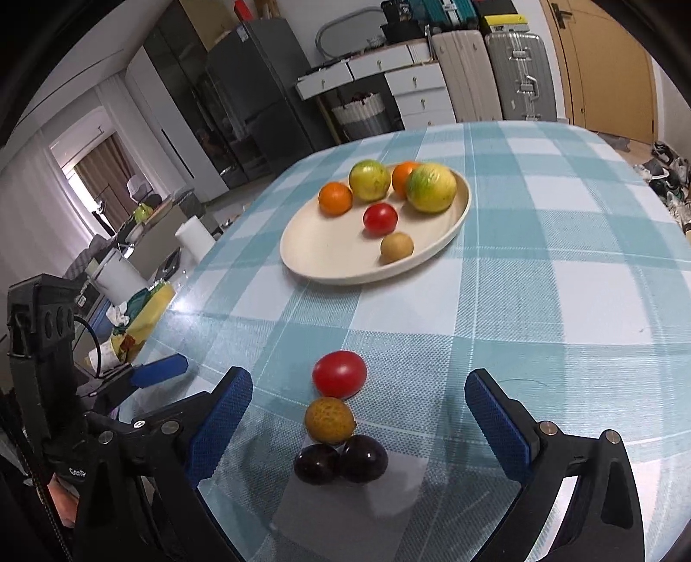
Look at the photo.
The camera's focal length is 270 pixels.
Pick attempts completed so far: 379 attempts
Let me know the depth of the point at <345, 254>. Give it in centimeters. Roughly is fine. Tell me briefly.
Depth: 26 cm.
How far back from the lens is the red tomato at <380, 218>, in centimeters? Roughly is fine. Tell me briefly.
About 24 cm.
Judging from the image, how far is the red tomato at <380, 218> from the small brown fruit at <396, 247>, in centimeters? Roughly is fine. Tell me briefly.
About 5 cm.
Depth check: which is nearer the camera, the small brown fruit at <396, 247> or the yellow-brown fruit at <329, 419>? Tell me briefly.
The yellow-brown fruit, by the look of it.
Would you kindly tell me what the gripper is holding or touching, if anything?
Nothing; its fingers are open.
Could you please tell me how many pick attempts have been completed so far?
379 attempts.
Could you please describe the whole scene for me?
A table with a checked cloth stands in a room, with a plate of mixed fruit on it and a few more small round fruits lying directly on the cloth. Gripper fingers reach in from the bottom of the view. Behind the table are suitcases, white drawers, a dark fridge and a door, with curtains off to the left.
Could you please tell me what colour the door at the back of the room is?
The door is a light brown, wood-like colour.
